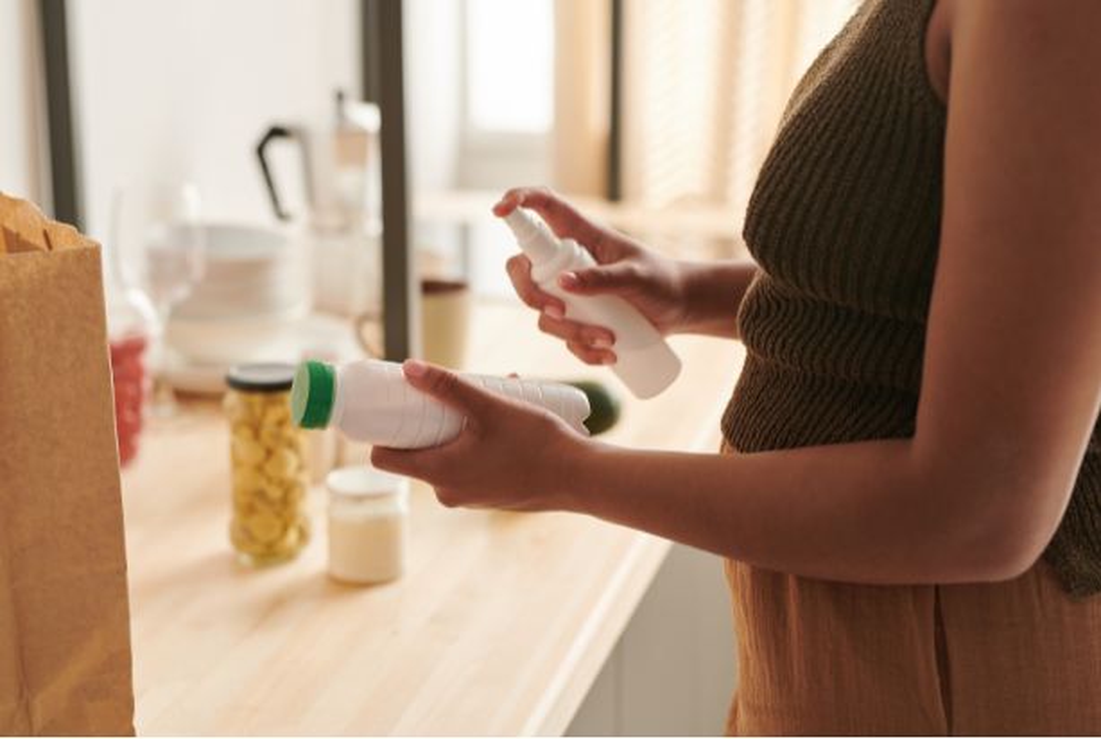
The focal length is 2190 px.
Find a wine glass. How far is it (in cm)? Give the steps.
Position in the image: (160, 262)
Endpoints: (158, 183), (165, 417)
Size in the image = √((165 − 158)² + (417 − 183)²) = 234 px
Physical size ≈ 20.9 cm
Distance = focal length × physical size ÷ size in the image = 2190 × 20.9 ÷ 234 = 195.6 cm
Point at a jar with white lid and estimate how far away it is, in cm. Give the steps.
Position in the image: (366, 524)
Endpoints: (366, 465), (368, 583)
Size in the image = √((368 − 366)² + (583 − 465)²) = 118 px
Physical size ≈ 8.6 cm
Distance = focal length × physical size ÷ size in the image = 2190 × 8.6 ÷ 118 = 159.6 cm
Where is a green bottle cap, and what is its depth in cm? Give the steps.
Position in the image: (312, 395)
Endpoints: (307, 427), (318, 363)
Size in the image = √((318 − 307)² + (427 − 363)²) = 65 px
Physical size ≈ 3.6 cm
Distance = focal length × physical size ÷ size in the image = 2190 × 3.6 ÷ 65 = 121.3 cm
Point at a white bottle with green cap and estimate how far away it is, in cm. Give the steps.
Position in the image: (406, 406)
Endpoints: (291, 402), (589, 409)
Size in the image = √((589 − 291)² + (409 − 402)²) = 298 px
Physical size ≈ 16.5 cm
Distance = focal length × physical size ÷ size in the image = 2190 × 16.5 ÷ 298 = 121.3 cm
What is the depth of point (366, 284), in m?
2.112
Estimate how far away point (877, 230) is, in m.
1.160
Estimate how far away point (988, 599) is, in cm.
121.2
